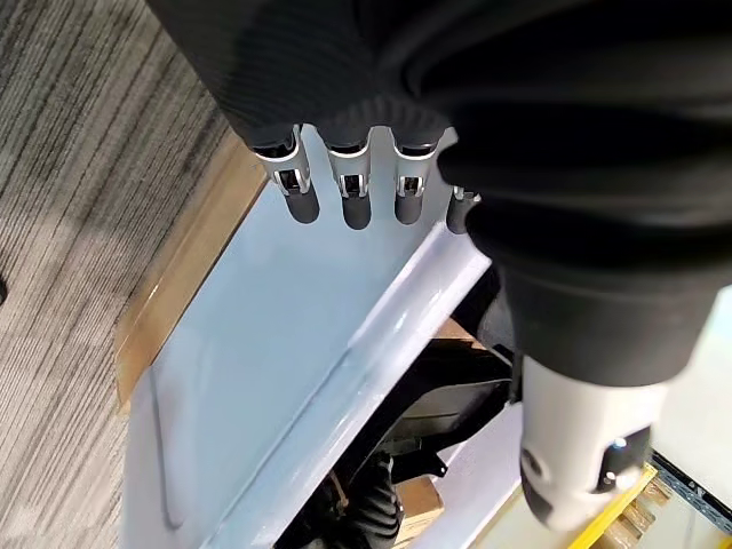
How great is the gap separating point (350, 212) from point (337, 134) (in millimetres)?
61

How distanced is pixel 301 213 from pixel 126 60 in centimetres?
55.2

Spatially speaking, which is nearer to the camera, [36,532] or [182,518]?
[182,518]

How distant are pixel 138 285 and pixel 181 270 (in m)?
0.181

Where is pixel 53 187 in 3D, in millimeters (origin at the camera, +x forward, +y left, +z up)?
(534, 479, 162)

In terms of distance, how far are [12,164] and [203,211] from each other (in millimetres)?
251

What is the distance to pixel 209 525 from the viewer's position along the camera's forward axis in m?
0.240

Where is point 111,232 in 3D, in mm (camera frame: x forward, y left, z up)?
(601, 439, 104)

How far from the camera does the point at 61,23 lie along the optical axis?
1.498ft

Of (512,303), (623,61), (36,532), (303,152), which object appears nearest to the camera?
(623,61)

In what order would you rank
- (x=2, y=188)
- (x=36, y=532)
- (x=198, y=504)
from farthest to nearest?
(x=36, y=532), (x=2, y=188), (x=198, y=504)

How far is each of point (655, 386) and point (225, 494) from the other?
0.263m

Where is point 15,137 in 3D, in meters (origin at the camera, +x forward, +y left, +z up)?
(0.486, 0.493, 0.217)

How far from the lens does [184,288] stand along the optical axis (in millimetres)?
512

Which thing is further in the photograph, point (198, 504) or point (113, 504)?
point (113, 504)

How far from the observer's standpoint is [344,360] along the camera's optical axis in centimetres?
21.0

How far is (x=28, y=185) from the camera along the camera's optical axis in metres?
0.518

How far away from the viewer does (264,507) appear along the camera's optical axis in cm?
21.1

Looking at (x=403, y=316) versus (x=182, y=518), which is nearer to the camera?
(x=403, y=316)

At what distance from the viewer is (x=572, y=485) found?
3.13 inches

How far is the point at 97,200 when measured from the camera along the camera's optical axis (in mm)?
570

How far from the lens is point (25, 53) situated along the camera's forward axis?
0.452m

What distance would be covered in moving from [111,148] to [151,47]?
6.23 inches
